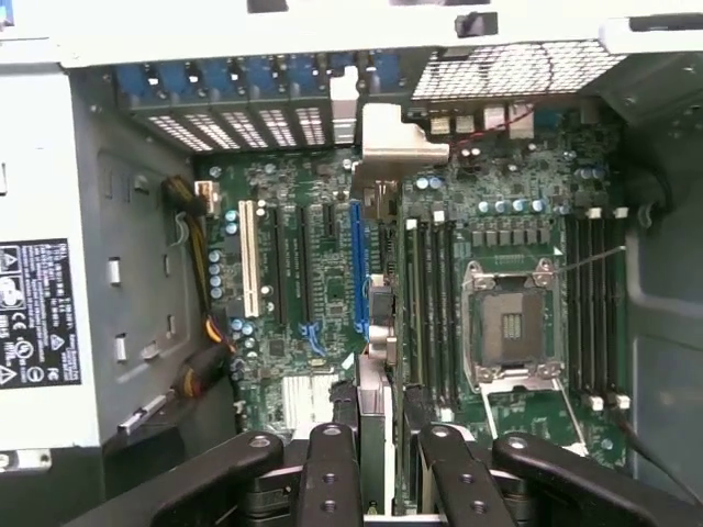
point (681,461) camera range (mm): 287
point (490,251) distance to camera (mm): 331
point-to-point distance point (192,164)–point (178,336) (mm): 129
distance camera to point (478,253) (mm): 331
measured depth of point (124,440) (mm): 201
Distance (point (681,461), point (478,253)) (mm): 193
